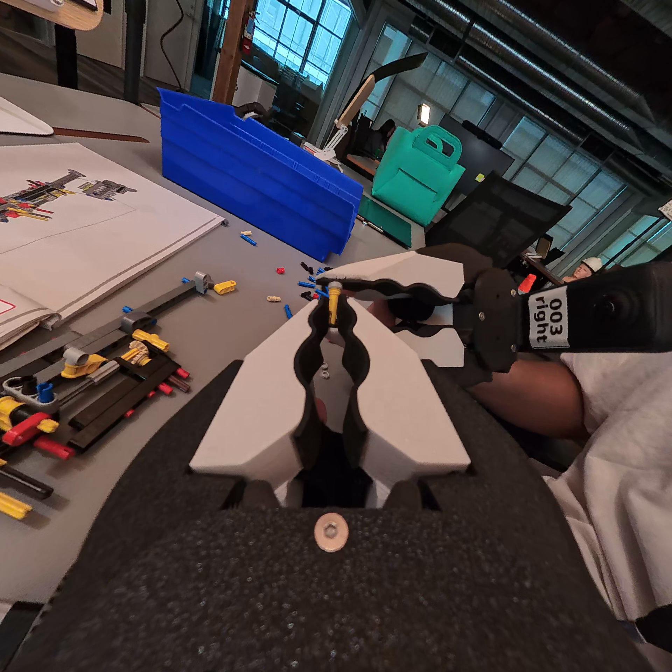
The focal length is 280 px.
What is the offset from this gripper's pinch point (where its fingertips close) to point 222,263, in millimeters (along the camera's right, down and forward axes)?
(-130, -68, 169)

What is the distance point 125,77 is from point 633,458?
991 millimetres

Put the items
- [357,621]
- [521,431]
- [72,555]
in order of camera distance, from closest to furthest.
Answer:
[357,621] → [72,555] → [521,431]

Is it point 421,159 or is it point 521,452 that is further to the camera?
point 421,159

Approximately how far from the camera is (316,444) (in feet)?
0.655

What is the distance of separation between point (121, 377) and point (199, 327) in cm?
7.2

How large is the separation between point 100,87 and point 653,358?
14.271 feet

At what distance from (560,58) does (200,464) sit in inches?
239.71

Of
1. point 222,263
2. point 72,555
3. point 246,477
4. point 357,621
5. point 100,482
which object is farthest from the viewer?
point 222,263

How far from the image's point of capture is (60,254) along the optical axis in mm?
220

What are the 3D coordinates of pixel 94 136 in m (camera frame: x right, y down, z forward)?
(-0.346, -0.286, 0.403)

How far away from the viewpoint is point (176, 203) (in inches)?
14.41

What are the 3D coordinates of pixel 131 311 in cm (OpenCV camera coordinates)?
(-15.1, -1.8, 20.9)

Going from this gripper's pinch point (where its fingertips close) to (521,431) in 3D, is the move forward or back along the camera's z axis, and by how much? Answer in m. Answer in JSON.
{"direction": "forward", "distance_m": 0.239}

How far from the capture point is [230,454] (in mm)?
67

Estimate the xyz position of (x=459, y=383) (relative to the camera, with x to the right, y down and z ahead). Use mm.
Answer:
(79, 30, 180)

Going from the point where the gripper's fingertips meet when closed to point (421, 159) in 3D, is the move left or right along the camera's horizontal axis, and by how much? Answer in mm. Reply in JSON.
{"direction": "right", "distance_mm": 335}

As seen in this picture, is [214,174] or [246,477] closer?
[246,477]

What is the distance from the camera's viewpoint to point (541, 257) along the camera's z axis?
3921 millimetres

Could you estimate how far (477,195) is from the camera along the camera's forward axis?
1.268 m

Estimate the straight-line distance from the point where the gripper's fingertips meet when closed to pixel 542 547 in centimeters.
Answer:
12.0

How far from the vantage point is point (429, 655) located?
38mm

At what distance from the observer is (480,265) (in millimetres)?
196

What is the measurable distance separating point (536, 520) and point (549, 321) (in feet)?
0.567

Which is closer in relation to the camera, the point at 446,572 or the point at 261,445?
the point at 446,572

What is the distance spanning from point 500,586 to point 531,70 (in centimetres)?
634.4

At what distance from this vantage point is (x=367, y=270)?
0.151m
